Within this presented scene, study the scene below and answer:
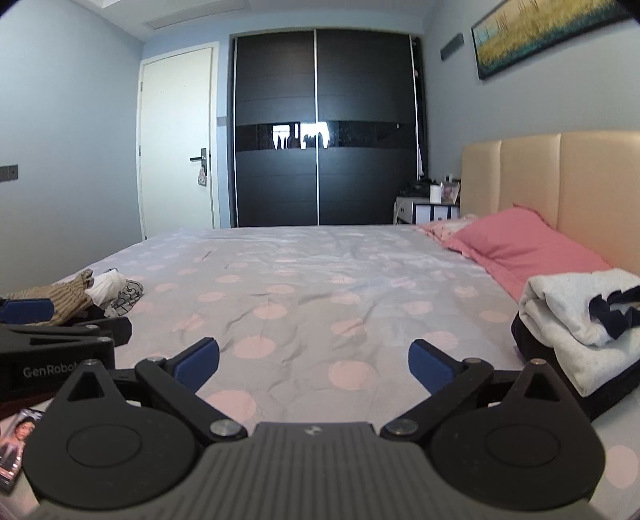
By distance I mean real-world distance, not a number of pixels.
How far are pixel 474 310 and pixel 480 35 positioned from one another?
1731 mm

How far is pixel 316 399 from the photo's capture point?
36.5cm

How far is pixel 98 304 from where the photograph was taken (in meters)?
0.511

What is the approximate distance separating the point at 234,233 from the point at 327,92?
160.8cm

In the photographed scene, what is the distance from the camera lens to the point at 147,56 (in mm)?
2061

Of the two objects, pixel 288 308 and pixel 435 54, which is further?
pixel 435 54

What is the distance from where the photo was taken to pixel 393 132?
7.809ft

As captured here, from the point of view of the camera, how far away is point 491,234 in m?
0.944

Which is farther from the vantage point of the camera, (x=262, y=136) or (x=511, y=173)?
(x=262, y=136)

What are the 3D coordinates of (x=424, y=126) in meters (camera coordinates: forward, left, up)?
(2.356, -0.960, 1.278)

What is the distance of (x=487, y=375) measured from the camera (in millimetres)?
71

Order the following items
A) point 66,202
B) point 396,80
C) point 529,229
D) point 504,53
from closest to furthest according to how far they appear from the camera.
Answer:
point 529,229
point 504,53
point 66,202
point 396,80

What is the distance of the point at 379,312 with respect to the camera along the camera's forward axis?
2.029 ft

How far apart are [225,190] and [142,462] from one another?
2.662 m

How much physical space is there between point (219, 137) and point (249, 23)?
3.861 ft

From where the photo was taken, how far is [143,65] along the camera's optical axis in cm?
208.8

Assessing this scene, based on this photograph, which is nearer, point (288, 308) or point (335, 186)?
point (288, 308)

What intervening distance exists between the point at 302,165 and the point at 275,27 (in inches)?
54.59

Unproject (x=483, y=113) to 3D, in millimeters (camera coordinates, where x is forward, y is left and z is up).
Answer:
(1441, -1010, 950)

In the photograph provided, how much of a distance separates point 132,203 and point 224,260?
6.616ft

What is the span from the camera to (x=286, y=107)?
7.641ft

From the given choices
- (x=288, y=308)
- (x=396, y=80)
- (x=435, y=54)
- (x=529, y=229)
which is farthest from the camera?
(x=396, y=80)

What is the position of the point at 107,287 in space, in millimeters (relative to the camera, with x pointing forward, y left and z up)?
(540, 461, -41)
